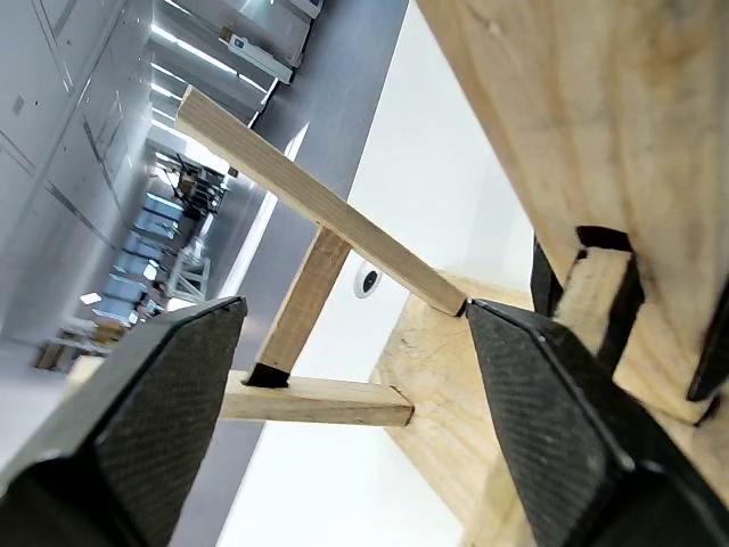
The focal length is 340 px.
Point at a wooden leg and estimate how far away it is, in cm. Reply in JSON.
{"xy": [203, 120], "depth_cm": 15.7}
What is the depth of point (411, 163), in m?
0.40
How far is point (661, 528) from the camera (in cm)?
4.4
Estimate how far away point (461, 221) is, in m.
0.30
